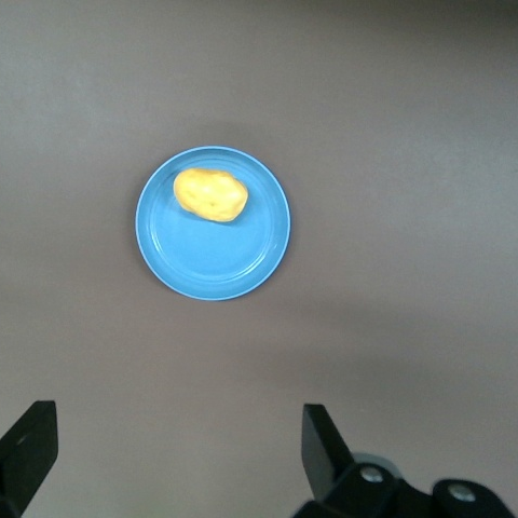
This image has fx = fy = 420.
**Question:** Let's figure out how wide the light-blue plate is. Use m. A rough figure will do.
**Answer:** Around 0.20 m

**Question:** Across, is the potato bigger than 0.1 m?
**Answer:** No

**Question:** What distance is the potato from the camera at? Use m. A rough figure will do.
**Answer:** Around 0.50 m

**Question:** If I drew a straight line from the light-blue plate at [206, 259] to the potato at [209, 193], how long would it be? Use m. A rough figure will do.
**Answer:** Around 0.10 m

